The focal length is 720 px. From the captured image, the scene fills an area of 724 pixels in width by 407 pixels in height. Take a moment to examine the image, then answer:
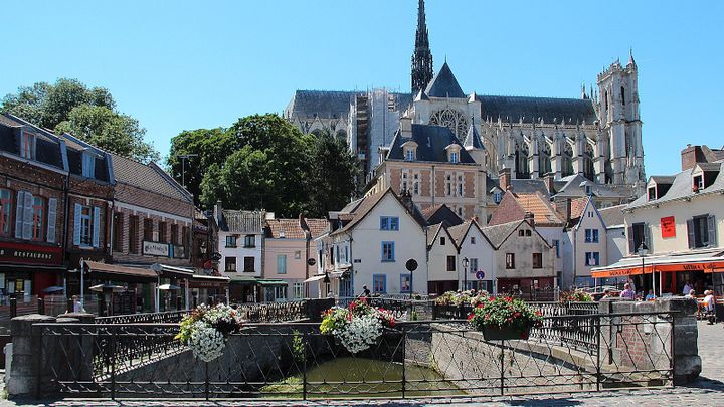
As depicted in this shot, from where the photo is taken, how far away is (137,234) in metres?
31.6

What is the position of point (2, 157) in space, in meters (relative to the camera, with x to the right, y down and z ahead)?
(-11.10, -1.43, 22.22)

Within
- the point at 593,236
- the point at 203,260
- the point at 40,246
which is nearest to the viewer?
the point at 40,246

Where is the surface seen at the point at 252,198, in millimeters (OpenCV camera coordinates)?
(-10005, -461, 66000)

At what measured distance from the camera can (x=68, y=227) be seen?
2617cm

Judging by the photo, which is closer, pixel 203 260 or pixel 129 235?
pixel 129 235

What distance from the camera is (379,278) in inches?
1719

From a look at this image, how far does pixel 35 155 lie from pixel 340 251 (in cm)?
2426

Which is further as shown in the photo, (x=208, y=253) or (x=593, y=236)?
(x=593, y=236)

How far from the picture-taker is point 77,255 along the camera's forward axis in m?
26.5

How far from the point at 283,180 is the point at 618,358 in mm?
56779

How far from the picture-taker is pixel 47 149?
25.3m

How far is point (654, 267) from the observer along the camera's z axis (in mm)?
31281

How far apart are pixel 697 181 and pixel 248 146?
44642mm

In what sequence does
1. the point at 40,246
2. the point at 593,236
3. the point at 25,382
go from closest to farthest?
the point at 25,382 → the point at 40,246 → the point at 593,236

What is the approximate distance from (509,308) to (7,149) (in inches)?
709

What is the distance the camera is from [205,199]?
6612 cm

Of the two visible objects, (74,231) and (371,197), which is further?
(371,197)

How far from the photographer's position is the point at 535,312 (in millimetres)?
11234

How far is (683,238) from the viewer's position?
33.8 m

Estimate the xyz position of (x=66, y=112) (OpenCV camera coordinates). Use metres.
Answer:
(-27.14, -8.41, 66.19)

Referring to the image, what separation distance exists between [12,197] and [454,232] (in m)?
31.1

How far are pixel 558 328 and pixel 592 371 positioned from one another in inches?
98.9
